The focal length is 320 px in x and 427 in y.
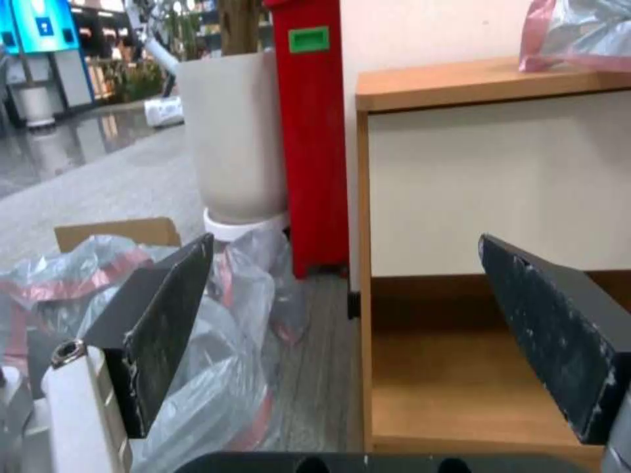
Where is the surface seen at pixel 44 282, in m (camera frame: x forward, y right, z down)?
(0.558, -0.478, 0.061)

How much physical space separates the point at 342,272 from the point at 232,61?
54.2 cm

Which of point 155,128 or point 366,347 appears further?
point 155,128

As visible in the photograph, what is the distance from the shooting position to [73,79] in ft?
16.330

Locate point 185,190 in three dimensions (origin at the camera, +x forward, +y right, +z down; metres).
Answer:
(1.759, -0.717, -0.186)

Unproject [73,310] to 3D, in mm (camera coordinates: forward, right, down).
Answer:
(575, -438, 100)

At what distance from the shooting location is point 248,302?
0.610 m

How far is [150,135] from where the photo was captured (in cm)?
332.2

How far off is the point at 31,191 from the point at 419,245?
8.485 feet

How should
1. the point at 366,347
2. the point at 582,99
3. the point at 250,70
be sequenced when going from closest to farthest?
the point at 582,99 → the point at 366,347 → the point at 250,70

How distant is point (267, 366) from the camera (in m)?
0.645

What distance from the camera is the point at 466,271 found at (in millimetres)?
376

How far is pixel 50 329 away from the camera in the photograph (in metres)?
0.545

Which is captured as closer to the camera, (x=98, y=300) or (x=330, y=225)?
(x=98, y=300)

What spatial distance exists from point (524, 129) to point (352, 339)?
1.699ft

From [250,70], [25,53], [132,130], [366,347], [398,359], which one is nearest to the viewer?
[366,347]

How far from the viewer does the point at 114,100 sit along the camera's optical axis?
5.175m

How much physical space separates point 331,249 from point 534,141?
2.142 ft

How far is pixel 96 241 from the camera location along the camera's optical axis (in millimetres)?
616

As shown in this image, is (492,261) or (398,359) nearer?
(492,261)

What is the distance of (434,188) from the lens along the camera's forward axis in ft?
1.146

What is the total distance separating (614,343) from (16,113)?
20.355ft

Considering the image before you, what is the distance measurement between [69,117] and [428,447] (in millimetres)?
6318
